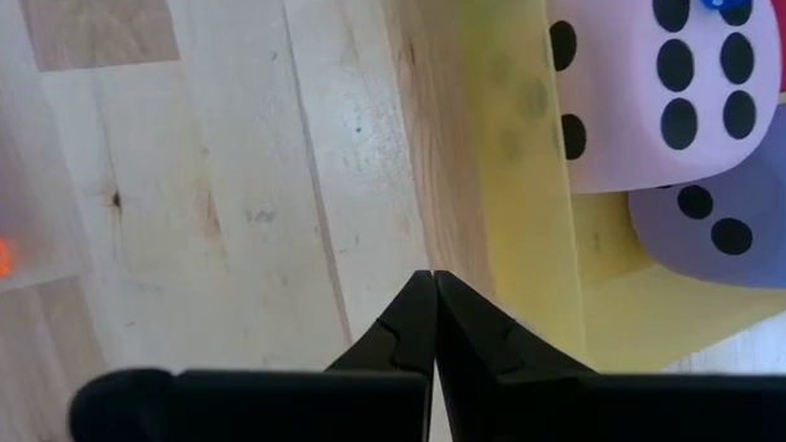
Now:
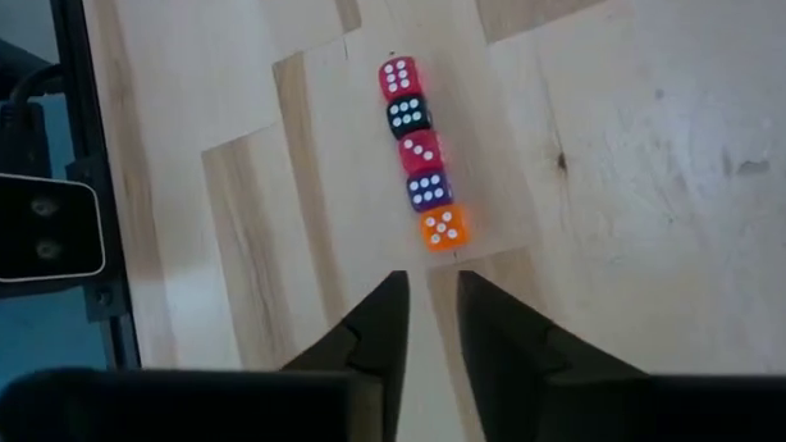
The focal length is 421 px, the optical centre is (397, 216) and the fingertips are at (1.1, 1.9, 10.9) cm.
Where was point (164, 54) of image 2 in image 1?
out of view
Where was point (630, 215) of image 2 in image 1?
[177, 249]
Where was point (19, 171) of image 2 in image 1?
out of view
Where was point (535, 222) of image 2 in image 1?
[88, 252]
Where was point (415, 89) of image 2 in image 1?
out of view
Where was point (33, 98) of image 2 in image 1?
out of view
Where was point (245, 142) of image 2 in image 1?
out of view
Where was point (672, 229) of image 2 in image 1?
[207, 261]
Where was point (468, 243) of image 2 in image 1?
[9, 274]
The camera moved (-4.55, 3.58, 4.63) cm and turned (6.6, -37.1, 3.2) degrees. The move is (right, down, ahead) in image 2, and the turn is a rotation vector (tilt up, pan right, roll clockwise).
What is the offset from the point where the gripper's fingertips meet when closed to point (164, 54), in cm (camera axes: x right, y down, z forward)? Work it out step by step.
Same point in image 1: out of view, so can't triangulate
Depth ≈ 19.9 cm
Right of the camera ≈ -11.1 cm
Down from the camera ≈ -7.8 cm
Offset = (right, down, depth) - fingertips = (-11.1, -7.8, 19.9) - (1.1, 1.9, 10.9) = (-12.2, -9.7, 9.0) cm
Between the fingers? no
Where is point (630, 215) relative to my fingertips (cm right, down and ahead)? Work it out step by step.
Same point in image 1: (177, 249)
Lens distortion: small
Without the rotation = (177, 249) rotated by (-6.6, 37.1, -3.2) degrees = (470, 298)
Shift in x = 470 - 630 = -160 px
Pixels from centre = 470 - 397 = 73 px
Depth = (focal length * move right - pixels from centre * move ahead) / shift = (421 * (-4.55) - 73 * 4.63) / (-160) = (-1915.55 - 337.99) / (-160) = -2253.54 / (-160) = 14.1 cm
Right of the camera = (x - centre x) * depth / focal length = (630 - 397) * 14.1 / 421 = 7.8 cm
Down from the camera = (y - centre y) * depth / focal length = (215 - 216) * 14.1 / 421 = 0.0 cm
Offset = (right, down, depth) - fingertips = (7.8, 0.0, 14.1) - (1.1, 1.9, 10.9) = (6.7, -1.9, 3.2) cm
Between the fingers? no
